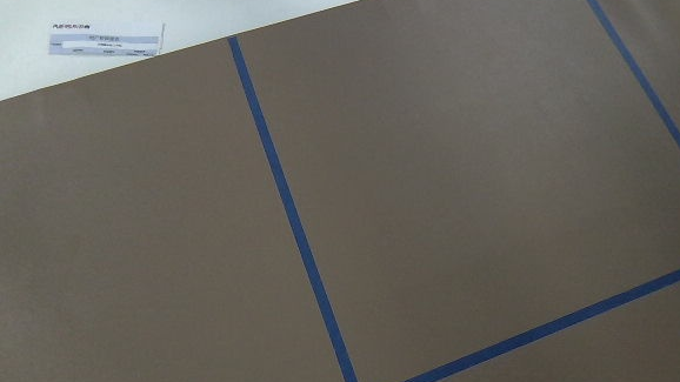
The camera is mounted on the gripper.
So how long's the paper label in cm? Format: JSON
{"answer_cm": 14.0}
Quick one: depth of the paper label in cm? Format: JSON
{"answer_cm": 69.5}
